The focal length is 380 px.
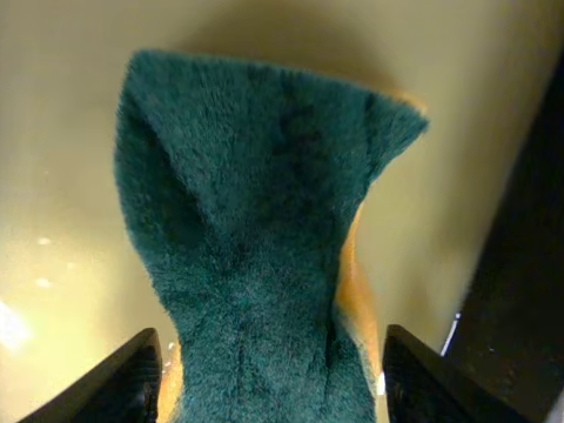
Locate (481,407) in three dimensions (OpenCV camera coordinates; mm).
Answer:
(32, 32, 62)

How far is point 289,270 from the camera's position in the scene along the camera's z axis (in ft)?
0.308

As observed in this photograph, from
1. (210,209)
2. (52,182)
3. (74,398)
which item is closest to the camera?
(74,398)

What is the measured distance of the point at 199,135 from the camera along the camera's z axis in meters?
0.085

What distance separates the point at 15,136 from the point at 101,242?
1.56 inches

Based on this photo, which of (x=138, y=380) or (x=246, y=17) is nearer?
(x=138, y=380)

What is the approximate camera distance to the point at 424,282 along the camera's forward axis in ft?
0.429

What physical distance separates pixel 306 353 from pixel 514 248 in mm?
73

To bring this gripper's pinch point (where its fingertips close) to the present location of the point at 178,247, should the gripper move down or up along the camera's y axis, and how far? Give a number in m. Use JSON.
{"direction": "up", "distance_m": 0.025}

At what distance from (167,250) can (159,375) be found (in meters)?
0.031

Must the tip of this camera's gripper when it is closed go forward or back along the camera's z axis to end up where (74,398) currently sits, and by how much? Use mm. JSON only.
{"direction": "back", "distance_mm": 33}

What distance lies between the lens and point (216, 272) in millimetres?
93

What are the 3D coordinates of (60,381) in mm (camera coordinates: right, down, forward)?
(-80, 61, 134)

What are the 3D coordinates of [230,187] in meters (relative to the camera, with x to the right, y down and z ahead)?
(-0.012, -0.006, 0.089)

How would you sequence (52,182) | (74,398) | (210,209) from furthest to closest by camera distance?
(52,182) → (210,209) → (74,398)

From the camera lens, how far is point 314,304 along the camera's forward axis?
0.096 metres

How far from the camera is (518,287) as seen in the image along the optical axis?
0.393 feet

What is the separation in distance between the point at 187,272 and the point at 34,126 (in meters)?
0.066

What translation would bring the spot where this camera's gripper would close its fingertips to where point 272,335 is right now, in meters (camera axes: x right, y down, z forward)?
(0.000, -0.002, 0.002)

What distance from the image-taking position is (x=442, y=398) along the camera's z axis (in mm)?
65

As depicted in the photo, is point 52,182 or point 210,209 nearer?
point 210,209

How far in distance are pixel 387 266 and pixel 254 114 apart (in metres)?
0.072

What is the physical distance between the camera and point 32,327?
0.127 m

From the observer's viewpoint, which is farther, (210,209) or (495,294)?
(495,294)

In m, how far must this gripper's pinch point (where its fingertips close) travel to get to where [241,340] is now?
0.008

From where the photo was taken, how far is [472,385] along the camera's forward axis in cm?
6.9

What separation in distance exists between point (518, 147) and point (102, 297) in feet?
0.462
